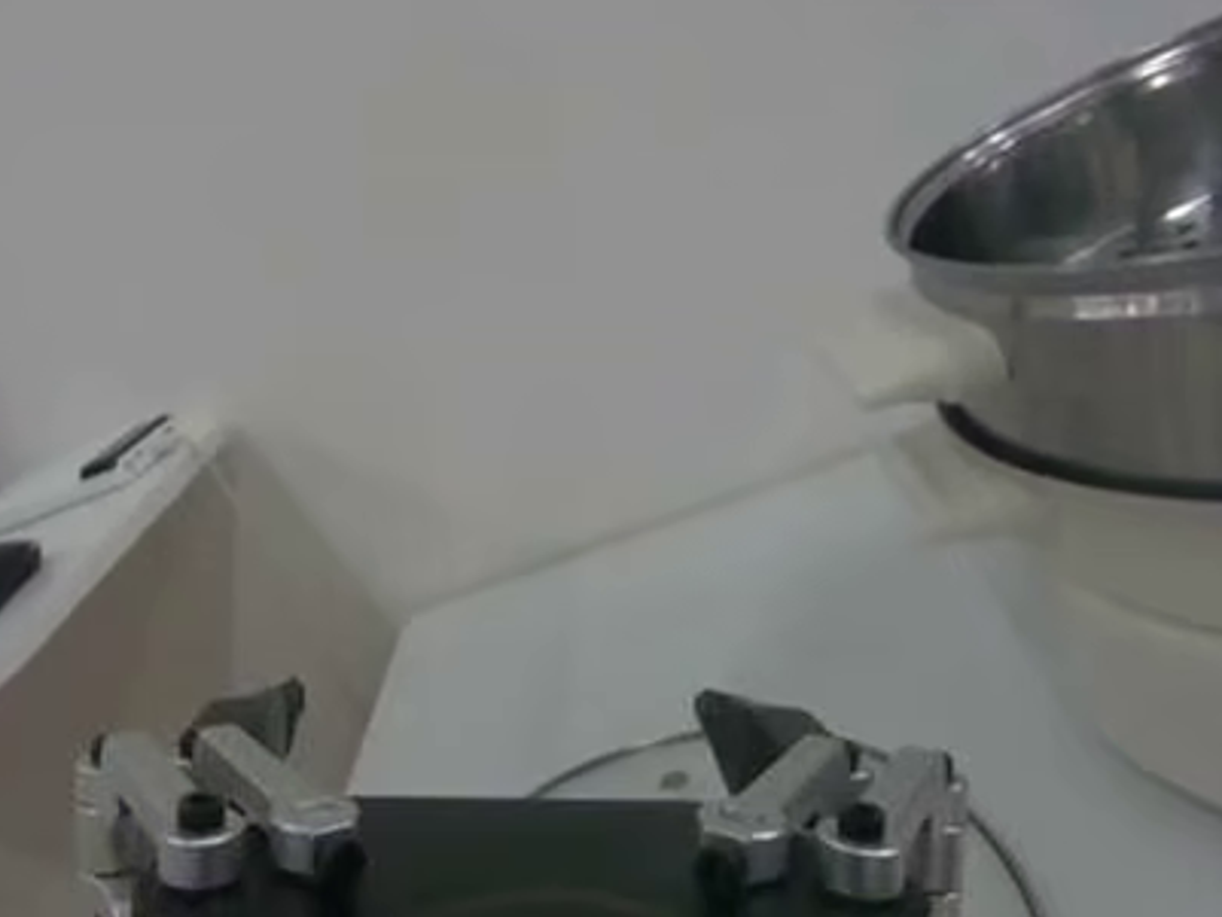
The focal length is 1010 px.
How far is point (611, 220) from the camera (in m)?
0.67
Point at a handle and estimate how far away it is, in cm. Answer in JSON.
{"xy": [909, 354], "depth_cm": 33.9}
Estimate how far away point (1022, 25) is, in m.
0.59
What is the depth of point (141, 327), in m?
0.76
